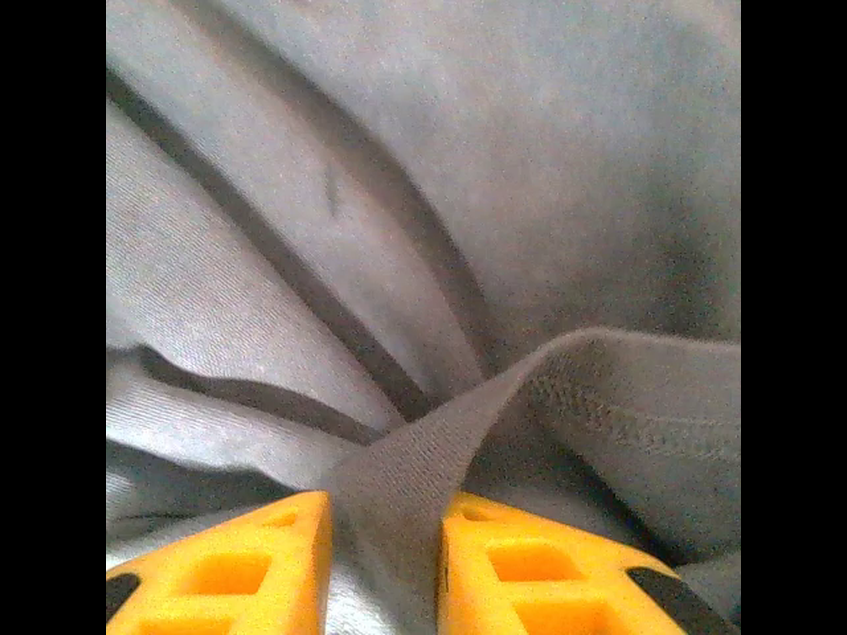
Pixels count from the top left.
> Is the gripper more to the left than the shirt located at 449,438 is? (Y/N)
Y.
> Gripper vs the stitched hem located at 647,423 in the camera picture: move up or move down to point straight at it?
up
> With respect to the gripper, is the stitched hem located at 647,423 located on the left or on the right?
right
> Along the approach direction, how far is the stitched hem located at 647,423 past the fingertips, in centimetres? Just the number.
0.9
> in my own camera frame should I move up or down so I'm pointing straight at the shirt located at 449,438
up
